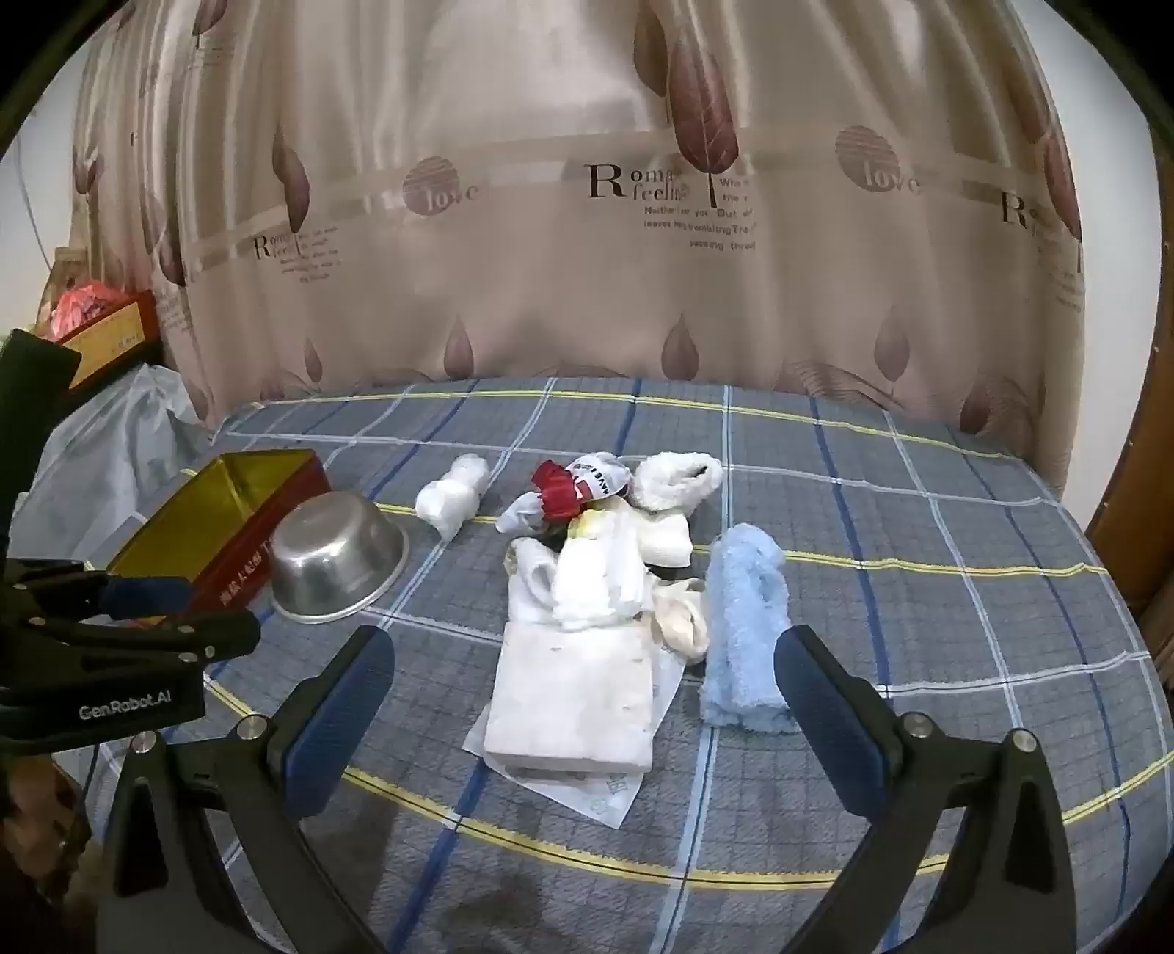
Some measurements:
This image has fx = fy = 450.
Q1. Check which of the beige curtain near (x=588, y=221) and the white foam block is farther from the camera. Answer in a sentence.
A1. The beige curtain is the farther one.

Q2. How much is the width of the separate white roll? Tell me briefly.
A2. Looks like 4.0 cm.

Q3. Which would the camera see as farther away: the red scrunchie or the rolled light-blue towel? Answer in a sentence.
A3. The red scrunchie sits farther back.

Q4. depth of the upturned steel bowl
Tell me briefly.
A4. 27.8 cm from the camera.

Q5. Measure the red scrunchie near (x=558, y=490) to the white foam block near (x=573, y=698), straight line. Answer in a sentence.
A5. I get 11.6 cm.

